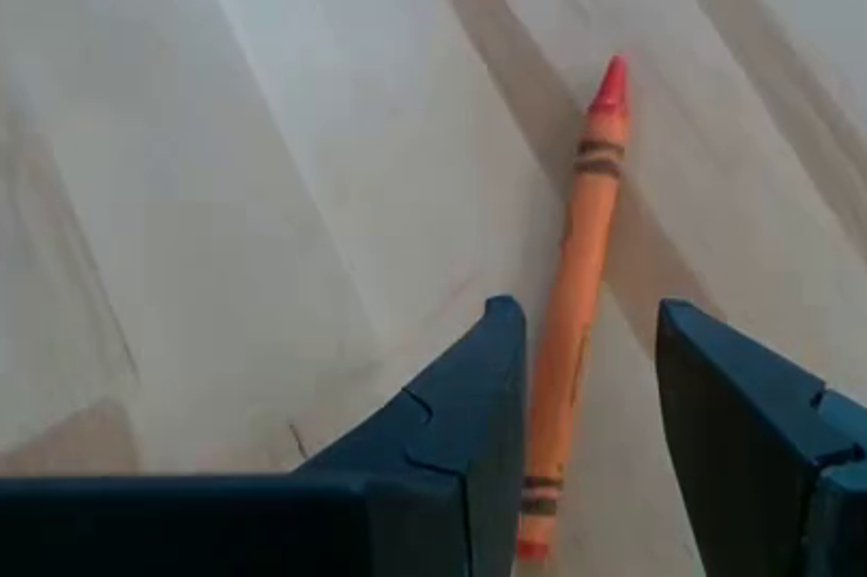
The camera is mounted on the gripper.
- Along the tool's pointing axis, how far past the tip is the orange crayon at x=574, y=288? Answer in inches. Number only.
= 0.8
